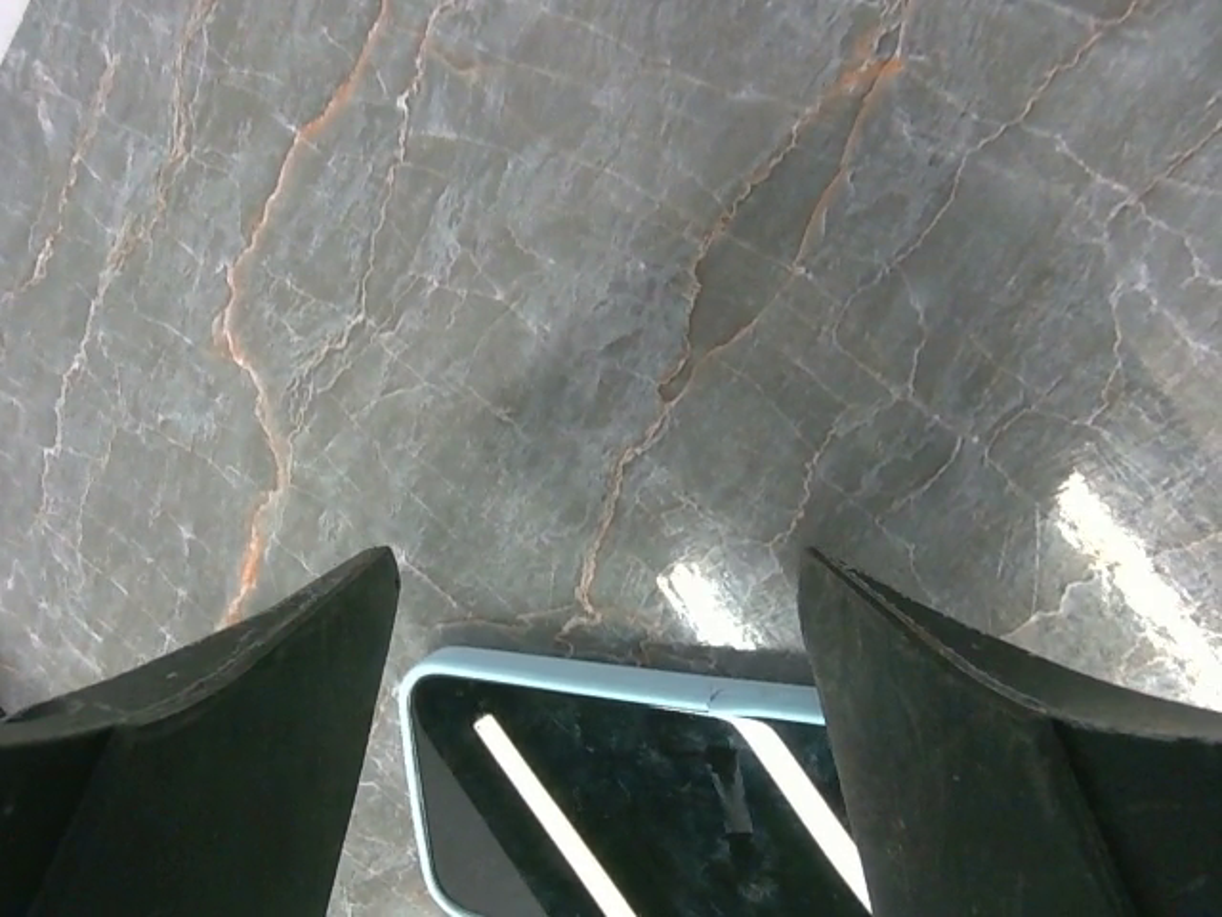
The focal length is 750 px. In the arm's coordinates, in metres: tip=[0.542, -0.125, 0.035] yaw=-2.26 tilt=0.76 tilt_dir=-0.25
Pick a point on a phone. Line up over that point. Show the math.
Phone: at (631, 824)
Where the gripper would land: (632, 536)
Gap right in the image ≈ 0.003 m
Gap up in the image ≈ -0.066 m
Image right, in the arm's axes = (cos(yaw), sin(yaw)) = (cos(-2.26), sin(-2.26)) = (-0.636, -0.772)
Image up, in the arm's axes = (-sin(yaw), cos(yaw)) = (0.772, -0.636)
Move = gap right · image right + gap up · image up = 0.003 · (-0.636, -0.772) + (-0.066) · (0.772, -0.636) = (-0.053, 0.040) m
Target = tip + move = (0.542, -0.125) + (-0.053, 0.040) = (0.489, -0.085) m
Length of the move = √((-0.053)² + 0.040²) = 0.066 m
Lined up before moving (within 0.02 m)? 0.066 ≥ 0.02, so no
